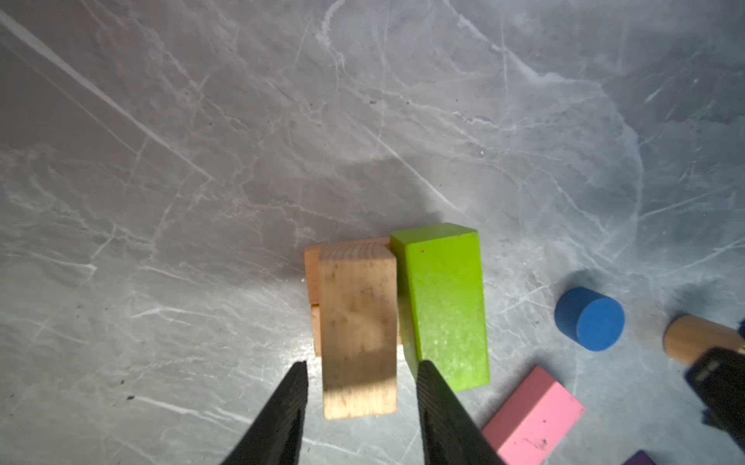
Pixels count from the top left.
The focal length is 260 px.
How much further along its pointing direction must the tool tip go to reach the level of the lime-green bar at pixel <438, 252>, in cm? 2.2 cm
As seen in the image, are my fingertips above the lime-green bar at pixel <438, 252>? no
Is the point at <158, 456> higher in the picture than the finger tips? no
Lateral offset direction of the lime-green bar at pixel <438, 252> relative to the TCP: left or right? right
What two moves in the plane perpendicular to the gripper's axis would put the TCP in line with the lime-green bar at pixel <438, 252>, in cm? 2.9 cm to the right / 3.6 cm up
